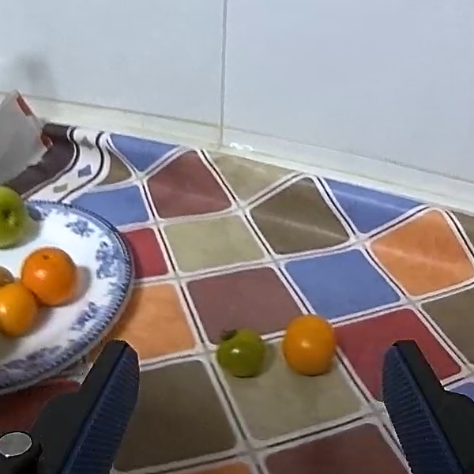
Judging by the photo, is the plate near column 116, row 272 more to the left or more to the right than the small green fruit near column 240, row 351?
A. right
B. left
B. left
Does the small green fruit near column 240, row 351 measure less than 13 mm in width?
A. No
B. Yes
A. No
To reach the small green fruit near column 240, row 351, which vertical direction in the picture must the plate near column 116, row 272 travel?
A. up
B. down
B. down
